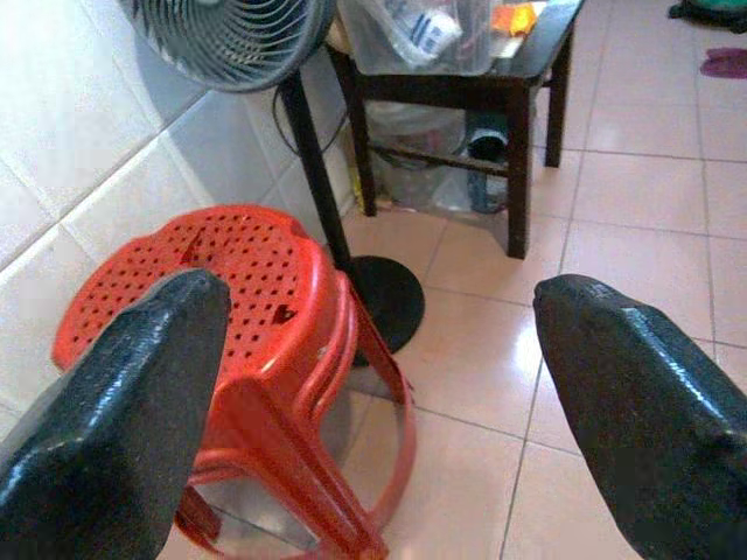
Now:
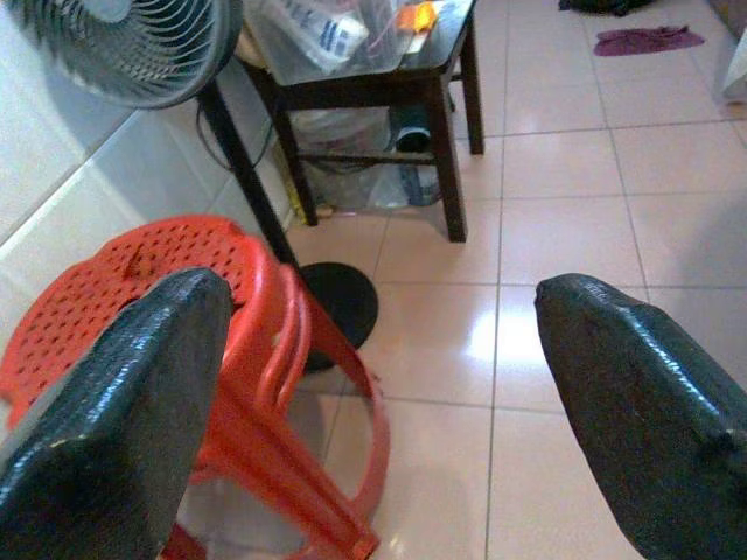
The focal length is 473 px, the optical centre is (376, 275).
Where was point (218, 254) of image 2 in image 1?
[276, 254]
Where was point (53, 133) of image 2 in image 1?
[135, 102]
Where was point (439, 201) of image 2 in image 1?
[504, 211]
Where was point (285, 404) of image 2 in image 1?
[321, 414]
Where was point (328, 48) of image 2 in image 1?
[417, 43]
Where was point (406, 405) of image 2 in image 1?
[437, 419]
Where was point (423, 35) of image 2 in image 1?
[518, 39]
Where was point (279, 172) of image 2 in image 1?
[345, 156]
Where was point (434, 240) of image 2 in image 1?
[492, 251]
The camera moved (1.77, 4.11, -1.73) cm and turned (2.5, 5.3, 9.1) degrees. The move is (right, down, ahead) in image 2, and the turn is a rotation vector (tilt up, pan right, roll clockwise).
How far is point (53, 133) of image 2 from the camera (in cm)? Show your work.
Same point in image 1: (135, 102)
Lens distortion: small
With the camera's turn undone = (135, 102) rotated by (-2.5, -5.3, -9.1) degrees = (57, 161)
Disparity in y = 161 - 133 = 28 px
Pixels from centre = 161 - 275 = -114 px
Depth = (focal length * move down - pixels from centre * move ahead) / disparity = (473 * 4.11 - (-114) * (-1.73)) / 28 = (1944.03 - 197.22) / 28 = 1746.81 / 28 = 62.4 cm
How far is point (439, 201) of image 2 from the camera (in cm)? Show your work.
Same point in image 1: (504, 211)
Lens distortion: small
With the camera's turn undone = (504, 211) rotated by (-2.5, -5.3, -9.1) degrees = (448, 217)
Disparity in y = 217 - 201 = 16 px
Pixels from centre = 217 - 275 = -58 px
Depth = (focal length * move down - pixels from centre * move ahead) / disparity = (473 * 4.11 - (-58) * (-1.73)) / 16 = (1944.03 - 100.34) / 16 = 1843.69 / 16 = 115.2 cm
